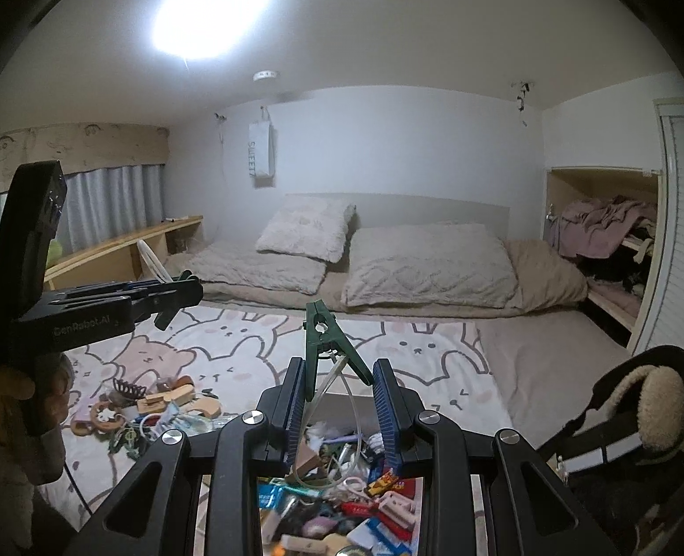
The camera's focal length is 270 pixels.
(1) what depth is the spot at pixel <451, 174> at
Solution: 121.3 centimeters
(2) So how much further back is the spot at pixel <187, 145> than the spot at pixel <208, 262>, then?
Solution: 25.0 centimeters
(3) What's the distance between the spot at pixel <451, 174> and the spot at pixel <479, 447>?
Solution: 138.0 centimeters
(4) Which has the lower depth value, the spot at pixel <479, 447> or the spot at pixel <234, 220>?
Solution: the spot at pixel <479, 447>
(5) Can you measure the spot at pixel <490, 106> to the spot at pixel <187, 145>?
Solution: 174.7 centimeters
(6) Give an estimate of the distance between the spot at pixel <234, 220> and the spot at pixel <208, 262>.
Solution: 45.2 centimeters
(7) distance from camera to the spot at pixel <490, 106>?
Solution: 104.4 centimeters
